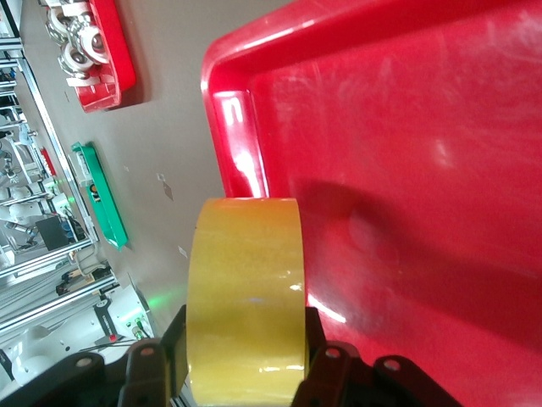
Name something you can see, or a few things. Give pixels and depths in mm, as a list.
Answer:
- tray floor (423, 169): 159 mm
- tape (245, 297): 134 mm

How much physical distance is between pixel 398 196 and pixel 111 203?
92.6 centimetres

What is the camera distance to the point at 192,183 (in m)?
0.406

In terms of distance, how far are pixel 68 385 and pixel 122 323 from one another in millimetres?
1173

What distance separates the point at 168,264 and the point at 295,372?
23.09 inches

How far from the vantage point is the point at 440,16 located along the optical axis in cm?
12.6

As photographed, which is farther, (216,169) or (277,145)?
(216,169)

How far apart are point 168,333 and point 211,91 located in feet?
0.554

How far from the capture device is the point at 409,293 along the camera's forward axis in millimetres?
193

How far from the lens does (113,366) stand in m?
0.114

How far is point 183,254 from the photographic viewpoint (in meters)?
0.554

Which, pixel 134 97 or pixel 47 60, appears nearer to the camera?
pixel 134 97

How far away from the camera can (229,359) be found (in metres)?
0.130

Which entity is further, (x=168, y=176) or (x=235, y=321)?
(x=168, y=176)

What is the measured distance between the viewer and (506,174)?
0.131 metres

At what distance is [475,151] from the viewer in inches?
5.42

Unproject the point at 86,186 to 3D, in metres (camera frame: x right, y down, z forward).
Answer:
(-0.573, -0.058, 1.001)

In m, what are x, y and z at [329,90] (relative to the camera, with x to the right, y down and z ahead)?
(0.033, -0.066, 0.188)
